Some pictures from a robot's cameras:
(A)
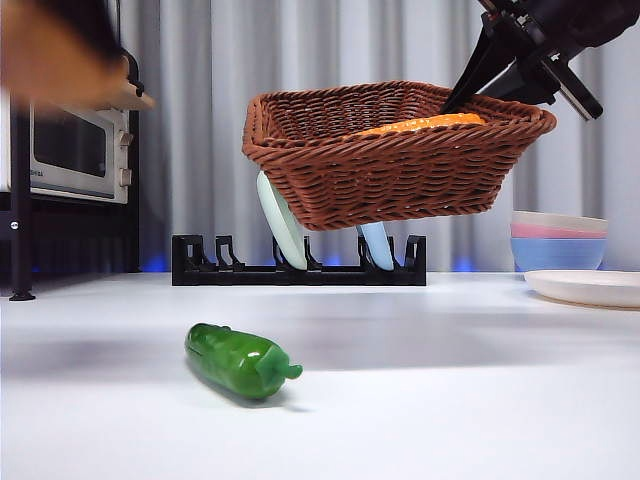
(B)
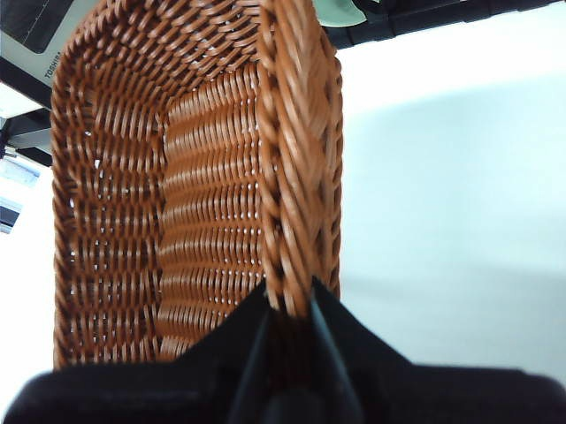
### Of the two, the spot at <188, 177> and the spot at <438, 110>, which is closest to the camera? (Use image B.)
spot at <188, 177>

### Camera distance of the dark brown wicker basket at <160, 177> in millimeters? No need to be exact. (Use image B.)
266

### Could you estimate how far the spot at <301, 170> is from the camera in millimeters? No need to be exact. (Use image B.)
113

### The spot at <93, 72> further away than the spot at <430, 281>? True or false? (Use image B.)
False.

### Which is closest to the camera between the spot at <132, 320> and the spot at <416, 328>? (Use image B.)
spot at <132, 320>

